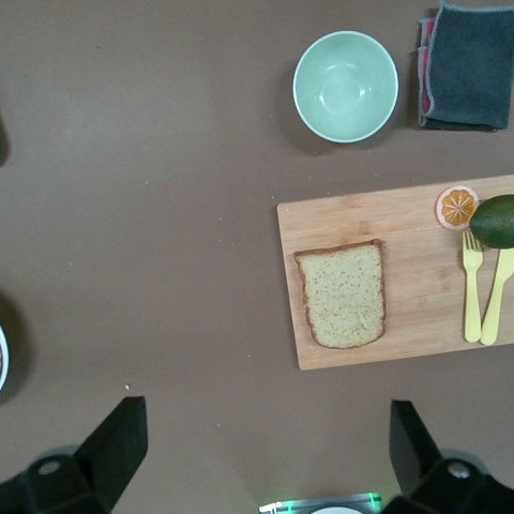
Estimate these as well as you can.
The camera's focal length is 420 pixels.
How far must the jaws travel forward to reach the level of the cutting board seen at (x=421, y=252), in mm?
395 millimeters in the pointing direction.
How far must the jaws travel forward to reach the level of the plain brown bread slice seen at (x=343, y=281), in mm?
387 millimeters in the pointing direction.
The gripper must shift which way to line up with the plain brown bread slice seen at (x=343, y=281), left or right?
Right, that's it.
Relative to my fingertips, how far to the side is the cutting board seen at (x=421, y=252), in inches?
Roughly 7.0 inches to the right.
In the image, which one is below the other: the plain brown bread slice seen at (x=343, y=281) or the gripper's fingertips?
In the image, the gripper's fingertips are below the plain brown bread slice seen at (x=343, y=281).
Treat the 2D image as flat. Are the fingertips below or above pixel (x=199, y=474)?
In the 2D image, the fingertips are above pixel (x=199, y=474).
